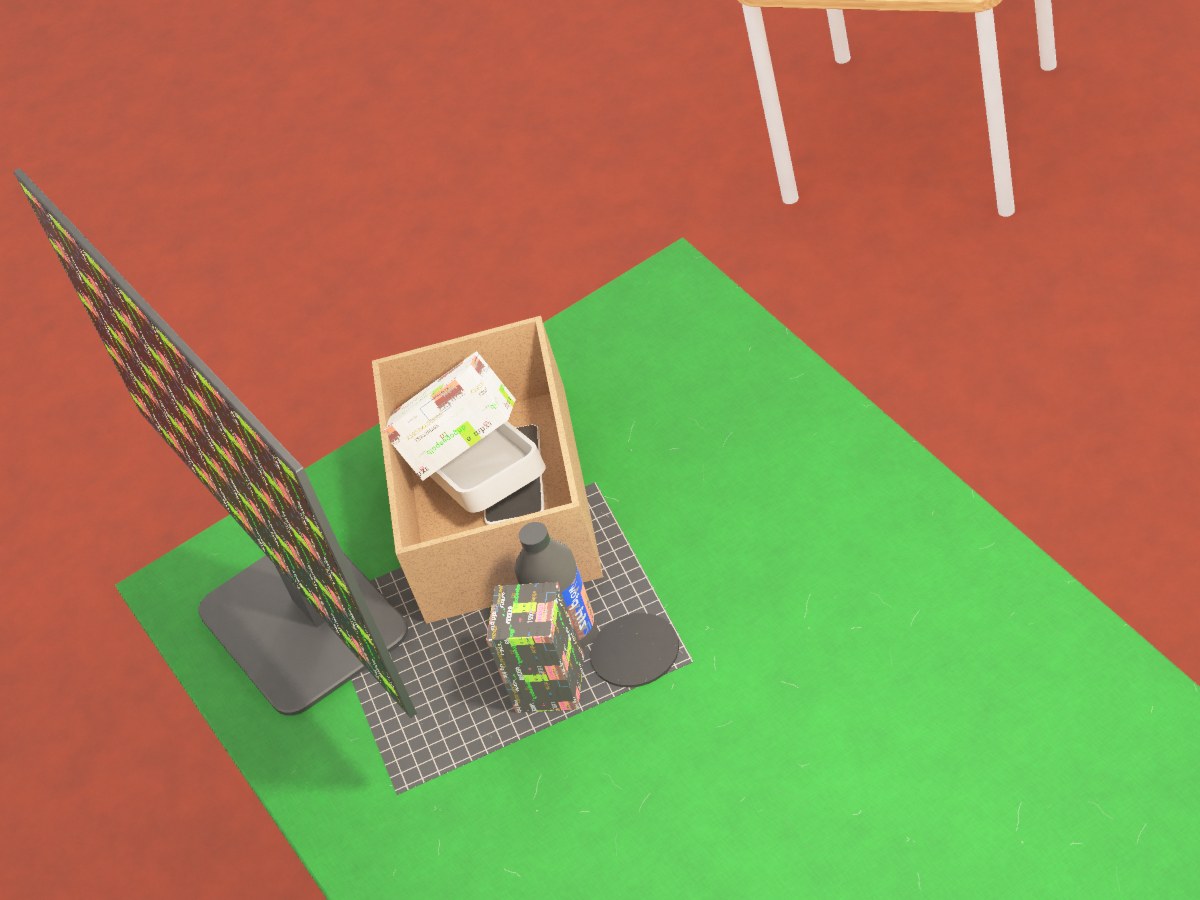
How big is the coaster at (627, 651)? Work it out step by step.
Real size ≈ 9.2 cm
Endpoints: (592, 662), (677, 638)
Apparent size = sqrt((677 - 592)^2 + (662 - 638)^2) = 88 px
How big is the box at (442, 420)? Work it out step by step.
Real size ≈ 13.6 cm
Endpoints: (399, 452), (499, 380)
Apparent size = sqrt((499 - 399)^2 + (452 - 380)^2) = 123 px
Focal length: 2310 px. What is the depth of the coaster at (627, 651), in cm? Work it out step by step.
Depth = focal length * real size / apparent size = 2310 * 9.2 / 88 = 241.5 cm
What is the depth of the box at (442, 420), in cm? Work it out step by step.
Depth = focal length * real size / apparent size = 2310 * 13.6 / 123 = 255.4 cm
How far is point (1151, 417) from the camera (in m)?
3.526
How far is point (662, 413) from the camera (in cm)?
265.2
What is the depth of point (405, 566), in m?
2.445
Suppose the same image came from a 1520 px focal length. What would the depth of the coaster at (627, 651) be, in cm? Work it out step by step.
Depth = focal length * real size / apparent size = 1520 * 9.2 / 88 = 158.9 cm
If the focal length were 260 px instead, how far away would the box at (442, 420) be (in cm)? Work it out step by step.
Depth = focal length * real size / apparent size = 260 * 13.6 / 123 = 28.7 cm
